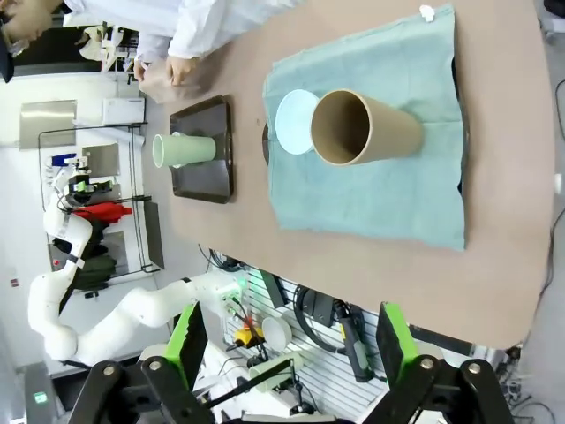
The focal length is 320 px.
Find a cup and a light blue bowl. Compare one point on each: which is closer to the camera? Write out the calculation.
Cup: at (356, 128), depth ≈ 42.4 cm
Light blue bowl: at (295, 112), depth ≈ 54.1 cm
Comparison: 42.4 < 54.1
Closer: cup
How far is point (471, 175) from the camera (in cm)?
38.1
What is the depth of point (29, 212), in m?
3.048
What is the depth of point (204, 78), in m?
0.851
